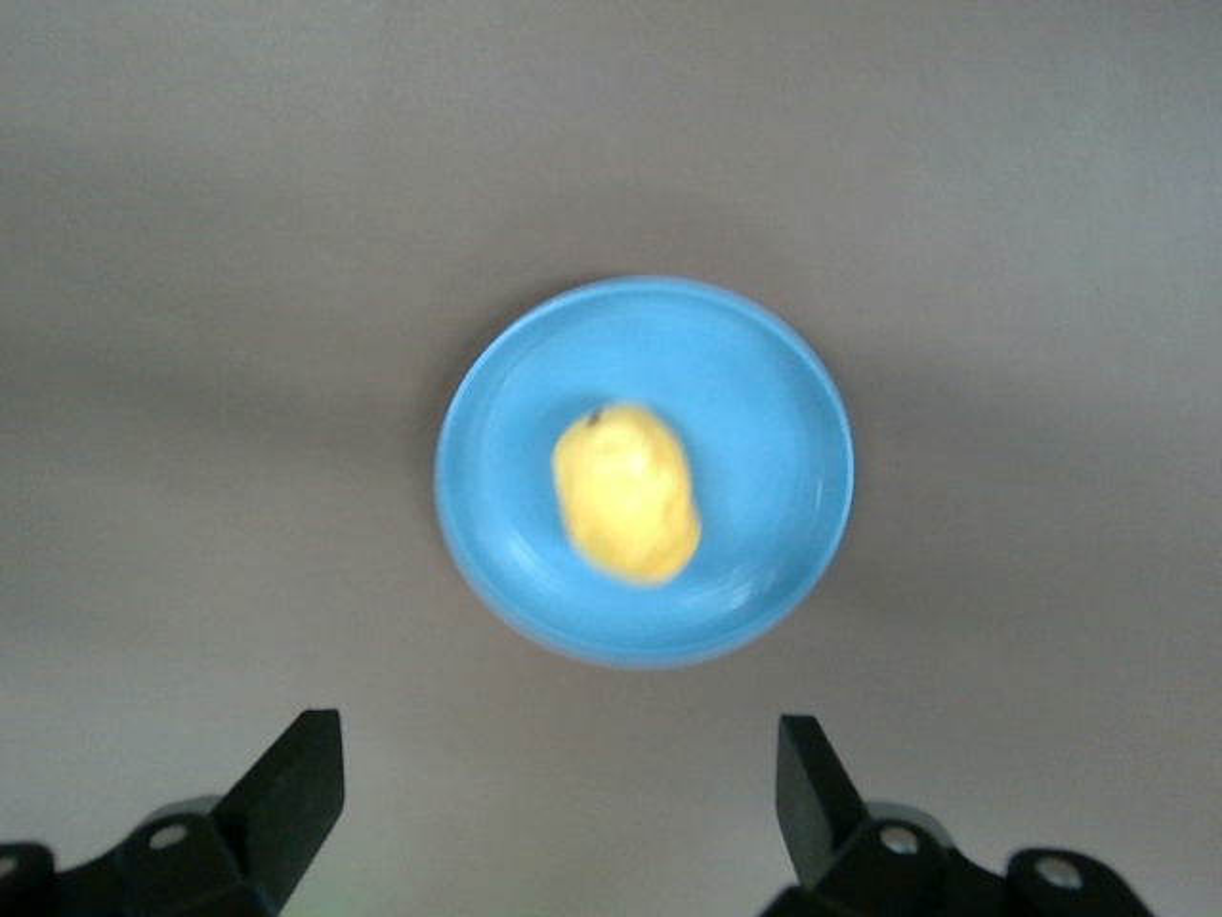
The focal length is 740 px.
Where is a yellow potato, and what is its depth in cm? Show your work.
Position in the image: (621, 472)
Endpoints: (606, 407), (646, 584)
Size in pixels = √((646 - 606)² + (584 - 407)²) = 181 px
True size ≈ 8.5 cm
Depth = focal length × true size / size in pixels = 740 × 8.5 / 181 = 34.8 cm
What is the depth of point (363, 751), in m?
0.440
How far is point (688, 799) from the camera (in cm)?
45.1
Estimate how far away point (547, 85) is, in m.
0.308
